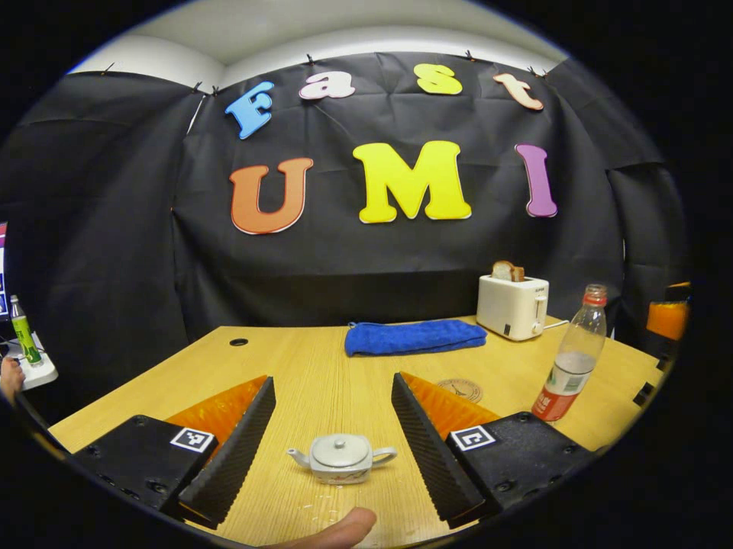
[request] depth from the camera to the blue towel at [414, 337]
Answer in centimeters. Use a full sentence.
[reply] Measured from the camera, the blue towel at [414, 337] is 53.6 centimeters away.
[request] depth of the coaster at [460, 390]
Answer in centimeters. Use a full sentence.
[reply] Measured from the camera, the coaster at [460, 390] is 33.1 centimeters away.
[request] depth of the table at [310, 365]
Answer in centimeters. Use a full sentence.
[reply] Measured from the camera, the table at [310, 365] is 45.2 centimeters away.
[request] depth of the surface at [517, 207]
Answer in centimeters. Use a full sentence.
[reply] Measured from the camera, the surface at [517, 207] is 65.5 centimeters away.
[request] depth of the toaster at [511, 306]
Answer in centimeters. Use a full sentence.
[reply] Measured from the camera, the toaster at [511, 306] is 48.5 centimeters away.
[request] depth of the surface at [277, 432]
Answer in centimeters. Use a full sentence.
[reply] Measured from the camera, the surface at [277, 432] is 23.8 centimeters away.
